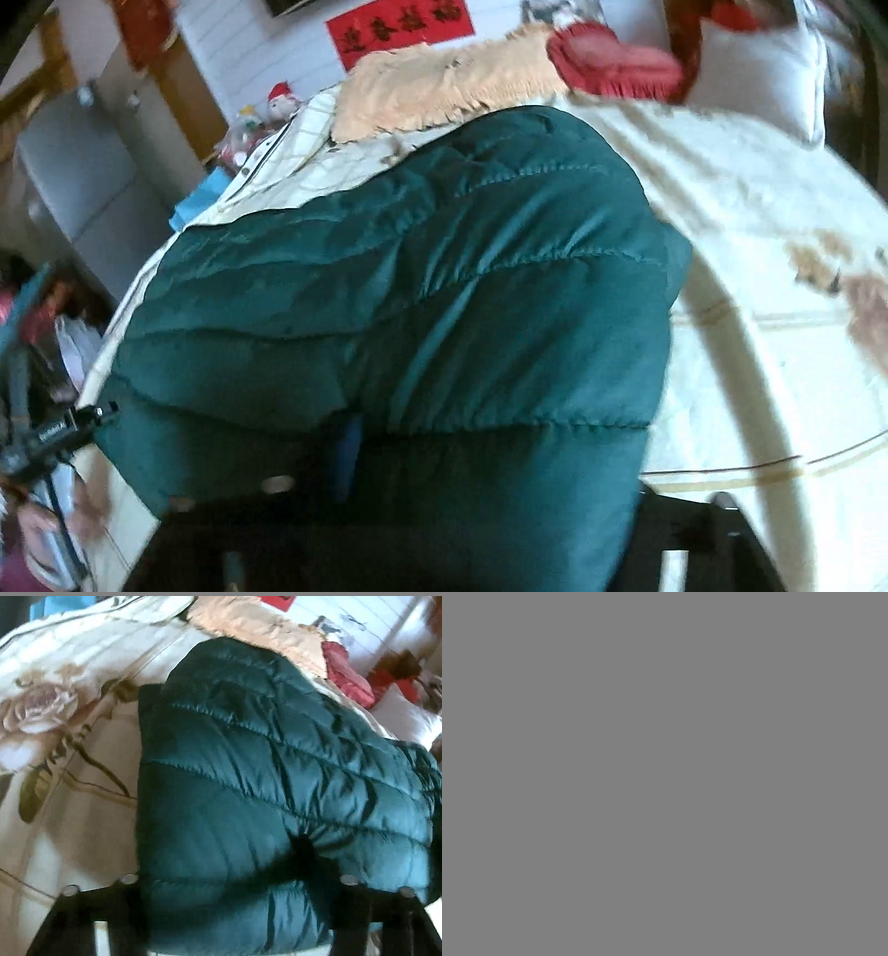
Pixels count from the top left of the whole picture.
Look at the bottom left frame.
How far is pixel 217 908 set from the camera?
7.9 cm

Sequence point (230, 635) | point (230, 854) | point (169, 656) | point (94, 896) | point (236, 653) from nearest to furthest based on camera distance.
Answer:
1. point (94, 896)
2. point (230, 854)
3. point (236, 653)
4. point (169, 656)
5. point (230, 635)

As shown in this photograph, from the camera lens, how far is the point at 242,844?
0.309ft

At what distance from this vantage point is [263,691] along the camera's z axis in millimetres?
139

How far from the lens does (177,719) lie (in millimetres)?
113

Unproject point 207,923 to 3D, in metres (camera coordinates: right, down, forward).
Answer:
(-0.007, 0.062, 0.075)

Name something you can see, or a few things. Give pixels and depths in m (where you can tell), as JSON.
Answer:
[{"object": "green puffer jacket", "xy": [258, 785], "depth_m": 0.107}, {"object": "floral bedspread", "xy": [49, 733]}]

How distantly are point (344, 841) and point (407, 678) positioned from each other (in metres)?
1.435

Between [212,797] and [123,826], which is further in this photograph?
[123,826]

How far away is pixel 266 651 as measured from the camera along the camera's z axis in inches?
6.80

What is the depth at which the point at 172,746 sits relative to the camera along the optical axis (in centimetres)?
10.4

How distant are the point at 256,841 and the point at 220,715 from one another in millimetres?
70

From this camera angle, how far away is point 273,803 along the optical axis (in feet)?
0.353

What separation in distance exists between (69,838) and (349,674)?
44.71 inches

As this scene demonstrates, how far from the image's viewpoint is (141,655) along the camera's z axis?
1.073 feet

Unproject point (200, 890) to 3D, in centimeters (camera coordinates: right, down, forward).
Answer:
(-0.9, 4.8, 8.2)

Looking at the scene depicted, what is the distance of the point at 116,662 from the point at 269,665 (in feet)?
0.874

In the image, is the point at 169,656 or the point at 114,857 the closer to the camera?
the point at 114,857
